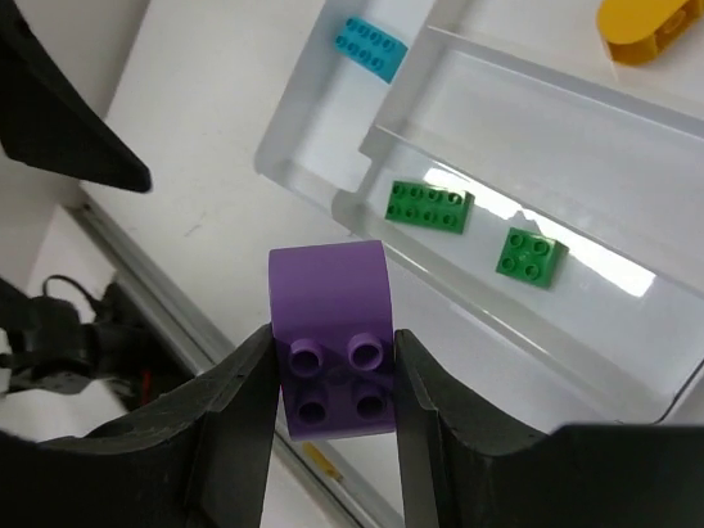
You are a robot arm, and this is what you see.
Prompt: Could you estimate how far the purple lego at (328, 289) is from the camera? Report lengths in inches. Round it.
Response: 5in.

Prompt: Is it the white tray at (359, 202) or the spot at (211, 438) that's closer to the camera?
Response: The spot at (211, 438).

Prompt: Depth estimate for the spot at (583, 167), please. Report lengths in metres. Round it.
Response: 0.33m.

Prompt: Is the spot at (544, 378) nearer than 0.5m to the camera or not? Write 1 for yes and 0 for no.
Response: 1

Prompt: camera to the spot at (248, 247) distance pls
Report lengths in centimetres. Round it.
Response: 51cm.

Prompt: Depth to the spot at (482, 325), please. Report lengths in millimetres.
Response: 358mm.

